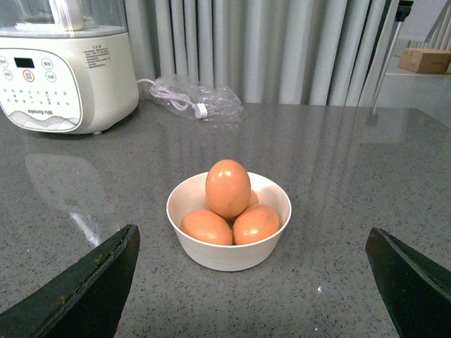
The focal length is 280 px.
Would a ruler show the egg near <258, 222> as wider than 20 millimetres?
yep
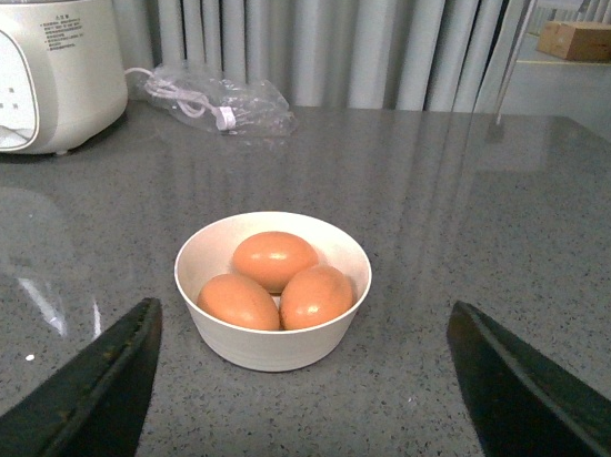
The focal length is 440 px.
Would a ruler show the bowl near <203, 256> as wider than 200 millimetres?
nope
